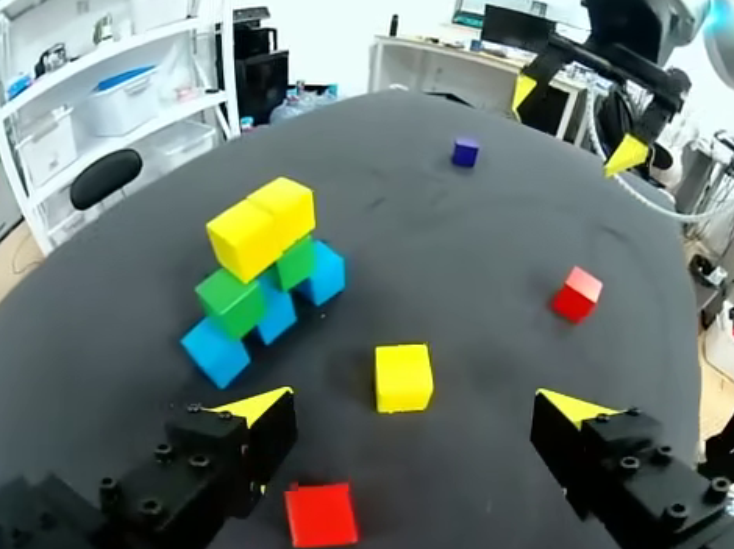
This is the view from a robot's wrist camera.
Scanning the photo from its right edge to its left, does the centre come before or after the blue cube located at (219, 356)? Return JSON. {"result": "before"}
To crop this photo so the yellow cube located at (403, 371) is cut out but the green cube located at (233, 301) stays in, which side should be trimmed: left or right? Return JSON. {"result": "right"}
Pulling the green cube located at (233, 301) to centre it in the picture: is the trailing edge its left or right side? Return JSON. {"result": "left"}
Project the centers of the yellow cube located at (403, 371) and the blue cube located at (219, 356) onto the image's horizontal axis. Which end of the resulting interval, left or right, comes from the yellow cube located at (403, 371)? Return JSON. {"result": "right"}
